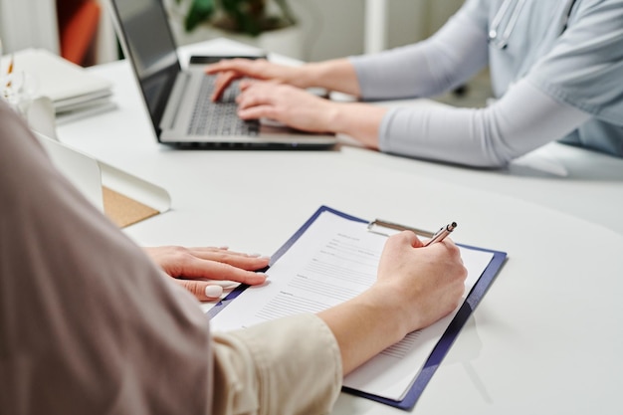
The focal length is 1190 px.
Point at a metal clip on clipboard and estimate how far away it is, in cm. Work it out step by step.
Pixel: (394, 228)
Opposite edges: (368, 225), (433, 234)
Size in the image = sqrt((433 - 368)^2 + (234 - 225)^2) = 66 px
Real size: about 7.4 cm
Depth = focal length * real size / size in the image = 1190 * 7.4 / 66 = 133.4 cm
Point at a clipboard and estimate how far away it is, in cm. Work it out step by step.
Pixel: (448, 331)
Opposite edges: (272, 260), (463, 325)
Size in the image = sqrt((463 - 272)^2 + (325 - 260)^2) = 202 px
Real size: about 20.1 cm
Depth = focal length * real size / size in the image = 1190 * 20.1 / 202 = 118.4 cm
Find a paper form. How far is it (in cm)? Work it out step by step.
Pixel: (334, 283)
Opposite edges: (269, 271), (442, 332)
Size in the image = sqrt((442 - 269)^2 + (332 - 271)^2) = 183 px
Real size: about 18.9 cm
Depth = focal length * real size / size in the image = 1190 * 18.9 / 183 = 122.9 cm
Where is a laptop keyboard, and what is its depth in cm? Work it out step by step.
Pixel: (219, 113)
Opposite edges: (197, 101), (257, 134)
Size in the image = sqrt((257 - 197)^2 + (134 - 101)^2) = 68 px
Real size: about 9.5 cm
Depth = focal length * real size / size in the image = 1190 * 9.5 / 68 = 166.2 cm
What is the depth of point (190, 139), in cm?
157.8
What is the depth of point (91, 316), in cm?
89.6
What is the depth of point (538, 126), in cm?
148.2
